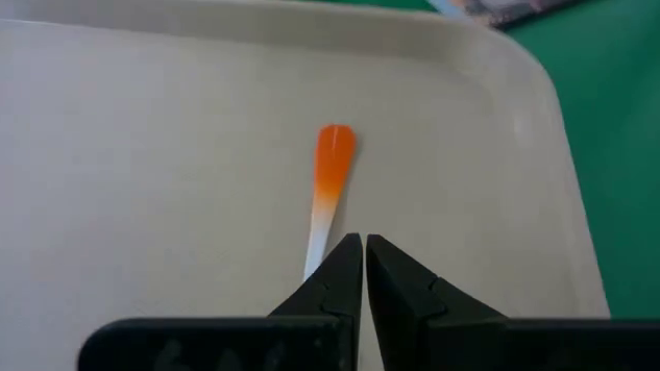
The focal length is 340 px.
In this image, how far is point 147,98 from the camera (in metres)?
0.209

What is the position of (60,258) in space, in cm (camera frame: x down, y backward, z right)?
(3.4, -15.4, -12.3)

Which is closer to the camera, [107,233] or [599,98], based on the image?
[107,233]

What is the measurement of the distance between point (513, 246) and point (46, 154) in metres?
0.248

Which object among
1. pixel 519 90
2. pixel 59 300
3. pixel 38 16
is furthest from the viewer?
pixel 38 16

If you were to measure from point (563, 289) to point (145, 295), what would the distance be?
0.584 ft

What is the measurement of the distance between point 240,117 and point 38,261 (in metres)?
0.119

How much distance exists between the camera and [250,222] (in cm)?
16.3

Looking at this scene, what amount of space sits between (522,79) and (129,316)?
0.229 meters

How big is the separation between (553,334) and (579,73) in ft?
0.822

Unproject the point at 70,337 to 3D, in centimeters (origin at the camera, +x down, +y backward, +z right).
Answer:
(6.2, -13.6, -10.6)

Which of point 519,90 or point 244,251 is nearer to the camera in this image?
point 244,251

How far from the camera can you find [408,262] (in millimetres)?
82

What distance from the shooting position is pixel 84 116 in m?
0.202

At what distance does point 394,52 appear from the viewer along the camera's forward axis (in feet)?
0.731

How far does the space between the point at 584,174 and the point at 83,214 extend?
259mm

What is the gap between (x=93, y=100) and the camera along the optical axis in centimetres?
20.9

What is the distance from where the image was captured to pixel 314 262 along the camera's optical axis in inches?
5.92

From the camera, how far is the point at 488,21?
24.2 cm

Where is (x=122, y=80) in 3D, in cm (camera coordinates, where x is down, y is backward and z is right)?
(-6.8, -21.9, -13.4)

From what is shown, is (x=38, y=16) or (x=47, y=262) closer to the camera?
(x=47, y=262)

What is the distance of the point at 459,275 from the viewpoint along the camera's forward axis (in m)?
0.147

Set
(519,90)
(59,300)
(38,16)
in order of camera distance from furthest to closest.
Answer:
(38,16) > (519,90) > (59,300)
